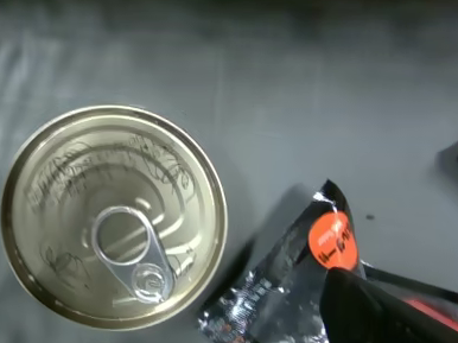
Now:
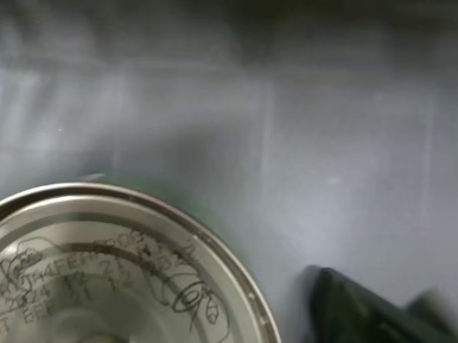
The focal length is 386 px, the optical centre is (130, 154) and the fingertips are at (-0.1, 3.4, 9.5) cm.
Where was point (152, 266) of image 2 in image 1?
[149, 156]
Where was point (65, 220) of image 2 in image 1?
[95, 130]
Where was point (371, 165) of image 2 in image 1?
[284, 104]
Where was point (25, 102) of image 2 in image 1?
[52, 63]
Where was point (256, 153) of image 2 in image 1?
[213, 96]
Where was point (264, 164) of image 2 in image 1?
[217, 103]
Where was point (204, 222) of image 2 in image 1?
[181, 127]
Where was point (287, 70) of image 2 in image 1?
[231, 41]
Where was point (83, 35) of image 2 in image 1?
[94, 16]
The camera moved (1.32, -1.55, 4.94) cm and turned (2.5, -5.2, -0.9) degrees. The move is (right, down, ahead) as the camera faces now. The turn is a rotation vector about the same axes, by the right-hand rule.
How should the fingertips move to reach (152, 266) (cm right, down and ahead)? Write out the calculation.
In image 1: (149, 156)
Lens distortion: small
Corrected for the turn = (149, 156) rotated by (-2.5, 5.2, 0.9) degrees = (184, 174)
Shift in y = 174 − 266 = -92 px
Pixels from centre = 174 − 154 = 20 px
Depth = (focal length × move down − pixels from centre × move ahead) / shift = (386 × (-1.55) − 20 × 4.94) / (-92) = (-598.3 − 98.8) / (-92) = -697.1 / (-92) = 7.6 cm
Right of the camera = (x − centre x) × depth / focal length = (152 − 130) × 7.6 / 386 = 0.4 cm
Down from the camera = (y − centre y) × depth / focal length = (266 − 154) × 7.6 / 386 = 2.2 cm
Offset = (right, down, depth) − fingertips = (0.4, 2.2, 7.6) − (-0.1, 3.4, 9.5) = (0.5, -1.2, -1.9) cm
Between the fingers? no
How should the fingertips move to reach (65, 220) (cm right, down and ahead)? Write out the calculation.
In image 1: (95, 130)
Lens distortion: small
Corrected for the turn = (95, 130) rotated by (-2.5, 5.2, 0.9) degrees = (130, 147)
Shift in y = 147 − 220 = -73 px
Pixels from centre = 147 − 154 = -7 px
Depth = (focal length × move down − pixels from centre × move ahead) / shift = (386 × (-1.55) − (-7) × 4.94) / (-73) = (-598.3 − (-34.58)) / (-73) = -563.72 / (-73) = 7.7 cm
Right of the camera = (x − centre x) × depth / focal length = (65 − 130) × 7.7 / 386 = -1.3 cm
Down from the camera = (y − centre y) × depth / focal length = (220 − 154) × 7.7 / 386 = 1.3 cm
Offset = (right, down, depth) − fingertips = (-1.3, 1.3, 7.7) − (-0.1, 3.4, 9.5) = (-1.2, -2.1, -1.8) cm
Between the fingers? no
